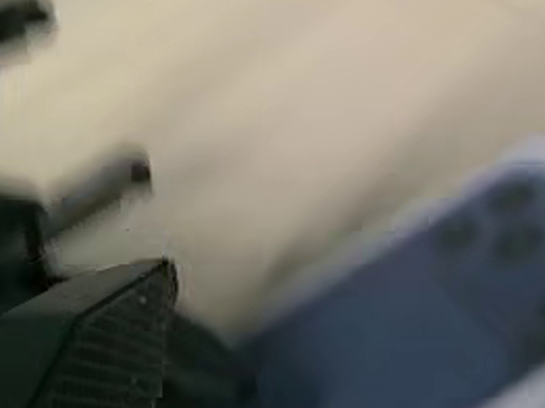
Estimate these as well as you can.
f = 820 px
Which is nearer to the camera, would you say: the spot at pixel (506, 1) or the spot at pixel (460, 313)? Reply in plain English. Measured from the camera, the closer of the spot at pixel (506, 1) and the spot at pixel (460, 313) is the spot at pixel (460, 313).
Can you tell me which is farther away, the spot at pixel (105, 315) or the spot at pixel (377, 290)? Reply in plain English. Checking the spot at pixel (105, 315) against the spot at pixel (377, 290), the farther from the camera turns out to be the spot at pixel (377, 290).
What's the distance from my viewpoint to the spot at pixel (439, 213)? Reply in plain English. In camera coordinates, the spot at pixel (439, 213) has a depth of 22.7 cm.
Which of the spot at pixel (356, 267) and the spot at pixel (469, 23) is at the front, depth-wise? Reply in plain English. In the comparison between the spot at pixel (356, 267) and the spot at pixel (469, 23), the closer to the camera is the spot at pixel (356, 267).
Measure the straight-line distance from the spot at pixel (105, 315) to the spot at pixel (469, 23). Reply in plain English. Between the spot at pixel (105, 315) and the spot at pixel (469, 23), the distance is 28.4 cm.
